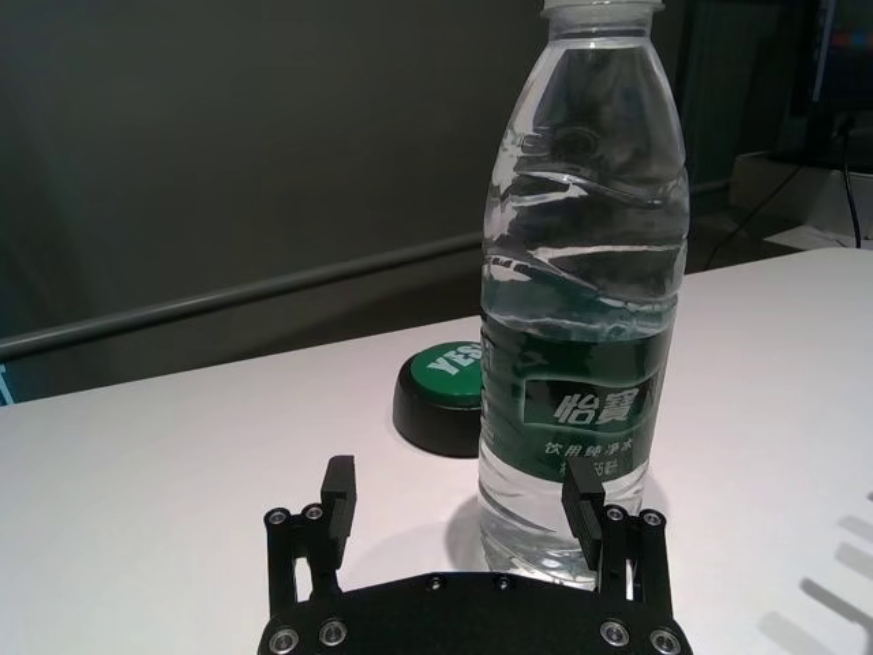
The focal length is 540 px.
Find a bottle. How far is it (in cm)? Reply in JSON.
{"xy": [587, 210], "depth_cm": 14.8}
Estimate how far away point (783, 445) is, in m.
0.30
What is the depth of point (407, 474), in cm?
29.0
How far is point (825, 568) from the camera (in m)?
0.23
